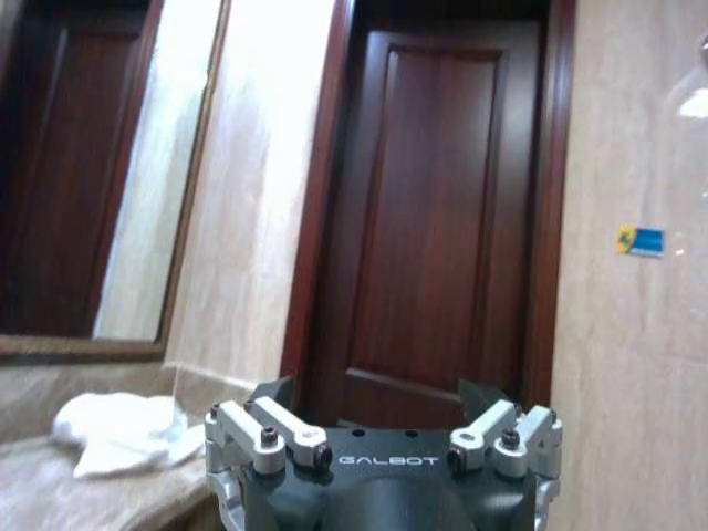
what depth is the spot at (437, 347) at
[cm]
The estimated depth of the spot at (437, 347) from the camera is 116.6 centimetres.

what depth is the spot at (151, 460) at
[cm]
The estimated depth of the spot at (151, 460) from the camera is 77.9 centimetres.

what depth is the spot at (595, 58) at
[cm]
The estimated depth of the spot at (595, 58) from the camera is 109.1 centimetres.

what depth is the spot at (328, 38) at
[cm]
The estimated depth of the spot at (328, 38) from the camera is 124.7 centimetres.

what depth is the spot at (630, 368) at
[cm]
The estimated depth of the spot at (630, 368) from the camera is 96.7 centimetres.

